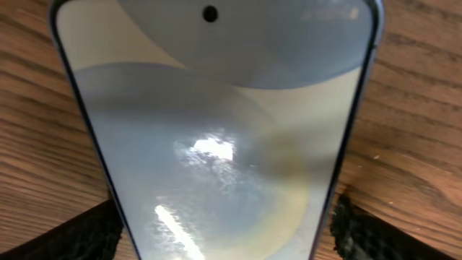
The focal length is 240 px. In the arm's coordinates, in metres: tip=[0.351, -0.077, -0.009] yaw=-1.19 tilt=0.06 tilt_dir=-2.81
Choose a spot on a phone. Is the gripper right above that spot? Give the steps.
Phone: pixel (217, 82)
Spot straight below the gripper: (229, 213)
Offset right in the image ≈ -0.004 m
Offset up in the image ≈ 0.054 m
Image right, in the arm's axes = (cos(yaw), sin(yaw)) = (cos(-1.19), sin(-1.19)) = (0.372, -0.928)
Image up, in the arm's axes = (-sin(yaw), cos(yaw)) = (0.928, 0.372)
Move = offset right × image right + offset up × image up = -0.004 × (0.372, -0.928) + 0.054 × (0.928, 0.372) = (0.049, 0.024) m
Goal = tip + move = (0.351, -0.077) + (0.049, 0.024) = (0.400, -0.053) m
Distance to move = √(0.049² + 0.024²) = 0.055 m
Lined up (within 0.02 m)? 0.055 ≥ 0.02, so no
